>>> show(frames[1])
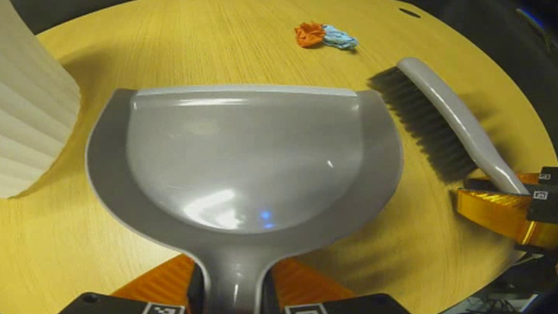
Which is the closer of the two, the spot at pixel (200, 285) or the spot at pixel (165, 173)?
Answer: spot at pixel (200, 285)
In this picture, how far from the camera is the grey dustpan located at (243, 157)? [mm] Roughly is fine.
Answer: 166
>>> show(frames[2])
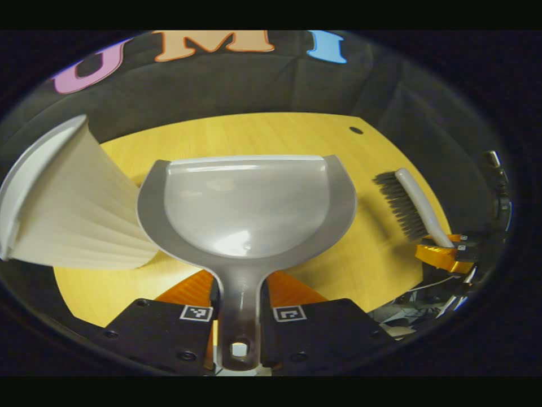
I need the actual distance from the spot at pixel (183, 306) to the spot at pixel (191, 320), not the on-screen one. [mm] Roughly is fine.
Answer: 13
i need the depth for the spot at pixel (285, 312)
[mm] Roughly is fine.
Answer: 70
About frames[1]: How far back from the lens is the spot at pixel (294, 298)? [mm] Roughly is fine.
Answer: 84
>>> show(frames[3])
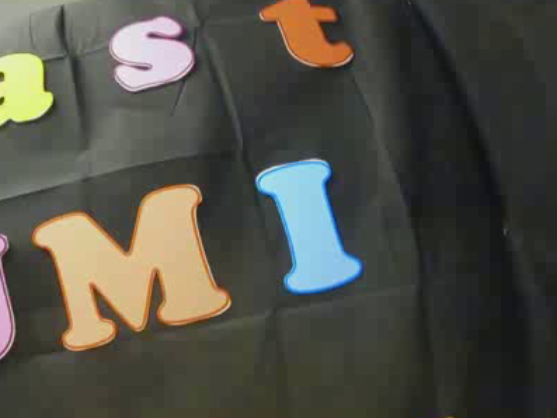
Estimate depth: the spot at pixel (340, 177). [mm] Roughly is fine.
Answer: 932
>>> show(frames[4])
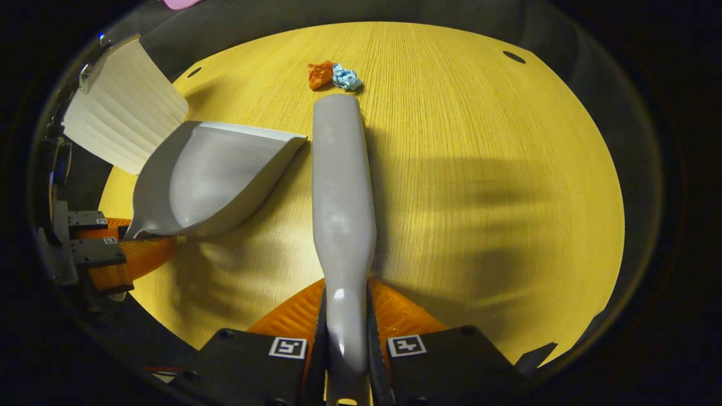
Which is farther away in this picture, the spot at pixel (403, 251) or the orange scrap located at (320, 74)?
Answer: orange scrap located at (320, 74)
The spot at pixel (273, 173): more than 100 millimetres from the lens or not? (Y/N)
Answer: Y.
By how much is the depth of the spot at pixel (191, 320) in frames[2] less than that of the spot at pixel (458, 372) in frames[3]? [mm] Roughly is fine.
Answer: 818
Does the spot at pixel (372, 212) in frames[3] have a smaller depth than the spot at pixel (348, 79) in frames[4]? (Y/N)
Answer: N.
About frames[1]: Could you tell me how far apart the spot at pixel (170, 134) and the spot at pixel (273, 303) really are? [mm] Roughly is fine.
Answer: 146
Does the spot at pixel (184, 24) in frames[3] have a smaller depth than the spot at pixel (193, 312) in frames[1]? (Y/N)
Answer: N.
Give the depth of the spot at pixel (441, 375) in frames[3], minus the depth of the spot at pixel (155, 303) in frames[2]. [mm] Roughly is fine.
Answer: 801
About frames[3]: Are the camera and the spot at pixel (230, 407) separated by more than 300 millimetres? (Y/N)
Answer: Y.
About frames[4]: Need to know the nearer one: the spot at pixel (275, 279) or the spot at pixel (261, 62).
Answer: spot at pixel (275, 279)
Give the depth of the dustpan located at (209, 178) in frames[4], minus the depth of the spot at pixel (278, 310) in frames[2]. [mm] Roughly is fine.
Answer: 130
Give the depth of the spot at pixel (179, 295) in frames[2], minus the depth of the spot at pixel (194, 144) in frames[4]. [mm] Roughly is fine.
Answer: -140
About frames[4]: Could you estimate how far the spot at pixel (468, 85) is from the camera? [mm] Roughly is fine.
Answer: 205
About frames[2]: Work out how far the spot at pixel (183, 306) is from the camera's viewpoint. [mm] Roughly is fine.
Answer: 66
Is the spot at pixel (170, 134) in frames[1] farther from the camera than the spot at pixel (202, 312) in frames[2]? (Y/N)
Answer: Y.
